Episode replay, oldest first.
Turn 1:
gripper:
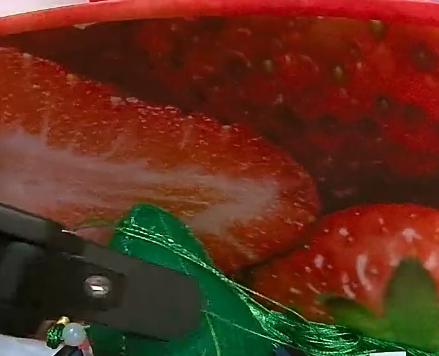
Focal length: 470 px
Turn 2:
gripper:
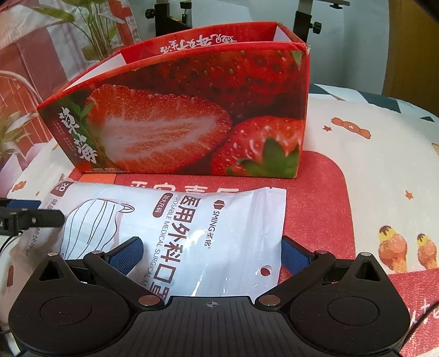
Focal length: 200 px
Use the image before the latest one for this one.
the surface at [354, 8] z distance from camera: 103 mm
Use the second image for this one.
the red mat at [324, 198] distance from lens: 171 mm
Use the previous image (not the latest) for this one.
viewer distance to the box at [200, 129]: 142 mm
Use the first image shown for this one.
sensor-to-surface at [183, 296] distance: 112 mm
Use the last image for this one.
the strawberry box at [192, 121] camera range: 163 mm
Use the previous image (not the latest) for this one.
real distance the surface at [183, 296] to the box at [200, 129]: 52 mm
